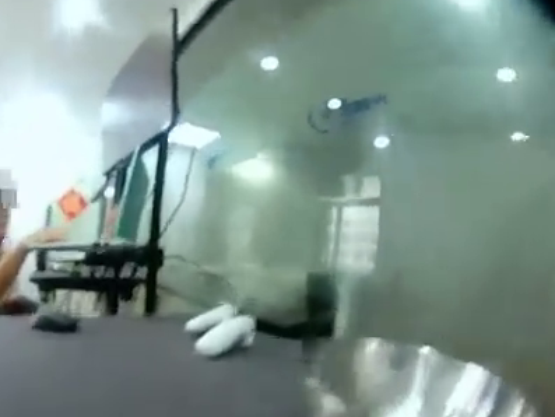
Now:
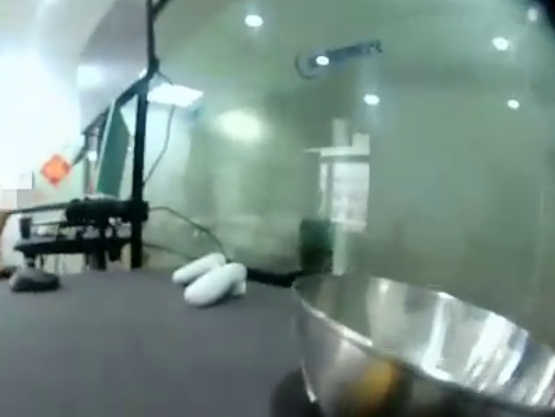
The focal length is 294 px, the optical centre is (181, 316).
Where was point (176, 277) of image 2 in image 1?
[189, 327]
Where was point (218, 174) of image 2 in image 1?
[232, 221]
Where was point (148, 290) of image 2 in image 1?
[162, 339]
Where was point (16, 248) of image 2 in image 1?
[31, 279]
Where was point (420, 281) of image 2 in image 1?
[413, 333]
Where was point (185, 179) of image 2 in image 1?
[200, 223]
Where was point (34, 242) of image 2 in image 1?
[49, 276]
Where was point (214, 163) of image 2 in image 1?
[228, 210]
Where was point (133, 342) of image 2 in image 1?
[149, 388]
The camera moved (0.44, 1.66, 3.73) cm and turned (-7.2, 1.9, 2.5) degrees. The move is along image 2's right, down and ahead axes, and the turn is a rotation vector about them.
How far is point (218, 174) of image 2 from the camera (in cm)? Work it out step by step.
Same point in image 1: (232, 221)
Lens distortion: too large to triangulate
Depth ≈ 86.4 cm
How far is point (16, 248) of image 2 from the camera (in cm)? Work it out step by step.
Same point in image 1: (31, 279)
Lens distortion: too large to triangulate
Depth ≈ 147.3 cm
